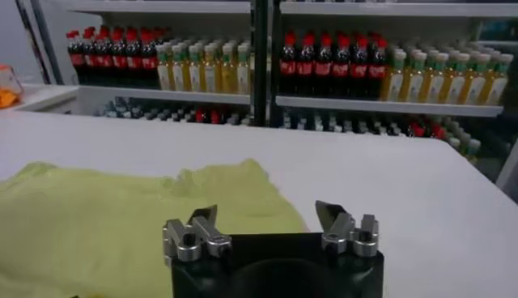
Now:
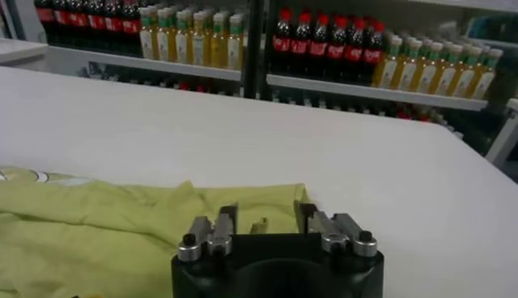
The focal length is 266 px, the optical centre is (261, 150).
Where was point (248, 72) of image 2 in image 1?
[259, 95]
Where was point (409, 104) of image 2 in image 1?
[421, 115]
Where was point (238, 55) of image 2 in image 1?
[247, 81]
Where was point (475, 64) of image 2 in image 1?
[485, 71]
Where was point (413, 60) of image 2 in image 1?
[419, 72]
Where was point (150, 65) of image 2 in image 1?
[167, 96]
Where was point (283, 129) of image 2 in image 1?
[284, 156]
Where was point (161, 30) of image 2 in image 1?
[176, 63]
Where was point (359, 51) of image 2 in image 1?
[364, 68]
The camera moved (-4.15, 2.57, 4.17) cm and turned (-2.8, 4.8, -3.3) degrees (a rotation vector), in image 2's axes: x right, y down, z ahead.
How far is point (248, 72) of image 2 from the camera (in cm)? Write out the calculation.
Match in image 1: (259, 95)
Lens distortion: small
Without the rotation = (259, 95) rotated by (2.8, -4.8, 3.3) degrees = (240, 80)
Parallax in x = 240 − 248 = -8 px, too small to triangulate
Depth by eye ≈ 100.6 cm
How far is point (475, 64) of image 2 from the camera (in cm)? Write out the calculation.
Match in image 1: (485, 71)
Lens distortion: small
Without the rotation = (485, 71) rotated by (2.8, -4.8, 3.3) degrees = (456, 74)
Parallax in x = 456 − 475 = -19 px
Pixels from centre = 456 − 261 = 195 px
Depth = (focal length × move right − pixels from centre × move ahead) / parallax = (266 × (-4.15) − 195 × 4.17) / (-19) = (-1103.9 − 813.15) / (-19) = -1917.05 / (-19) = 100.9 cm
